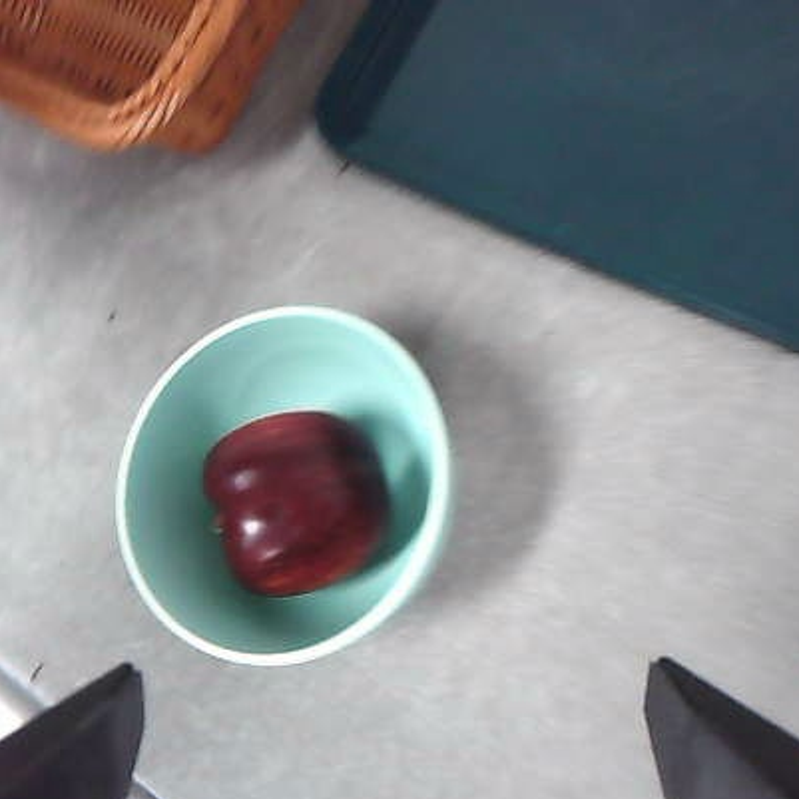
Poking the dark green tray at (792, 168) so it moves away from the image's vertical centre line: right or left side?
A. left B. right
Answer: A
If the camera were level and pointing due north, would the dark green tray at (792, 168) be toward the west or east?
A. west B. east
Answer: B
